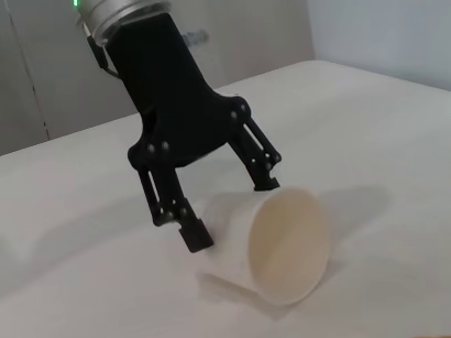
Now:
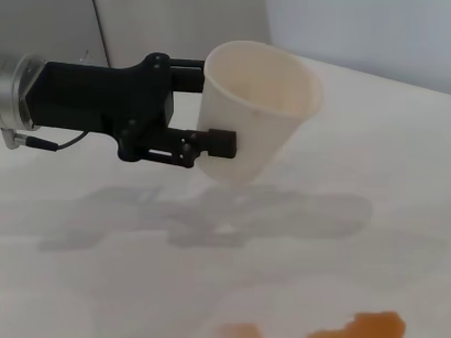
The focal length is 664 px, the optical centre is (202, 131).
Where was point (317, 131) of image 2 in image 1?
[363, 144]
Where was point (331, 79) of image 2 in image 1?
[376, 89]
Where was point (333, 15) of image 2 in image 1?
[377, 24]
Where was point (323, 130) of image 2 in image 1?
[370, 142]
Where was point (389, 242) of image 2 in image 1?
[445, 262]
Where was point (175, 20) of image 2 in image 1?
[213, 29]
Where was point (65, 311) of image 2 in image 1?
[115, 332]
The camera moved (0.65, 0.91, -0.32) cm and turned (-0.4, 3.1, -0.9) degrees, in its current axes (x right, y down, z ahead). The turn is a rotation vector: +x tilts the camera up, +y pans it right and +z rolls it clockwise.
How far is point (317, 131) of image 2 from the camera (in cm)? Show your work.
Same point in image 1: (363, 144)
Lens distortion: small
With the camera's turn undone = (363, 144) rotated by (0.4, -3.1, 0.9) degrees = (325, 141)
Shift in y = 141 - 131 = 10 px
Pixels from centre = 141 - 131 = 10 px
Depth = (focal length * move down - pixels from centre * move ahead) / shift = (664 * 0.91 - 10 * (-0.32)) / 10 = (604.24 - (-3.2)) / 10 = 607.44 / 10 = 60.7 cm
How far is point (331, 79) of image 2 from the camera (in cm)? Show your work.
Same point in image 1: (376, 89)
Lens distortion: small
With the camera's turn undone = (376, 89) rotated by (0.4, -3.1, 0.9) degrees = (339, 87)
Shift in x = 339 - 331 = 8 px, too small to triangulate
Depth by eye: about 75.0 cm
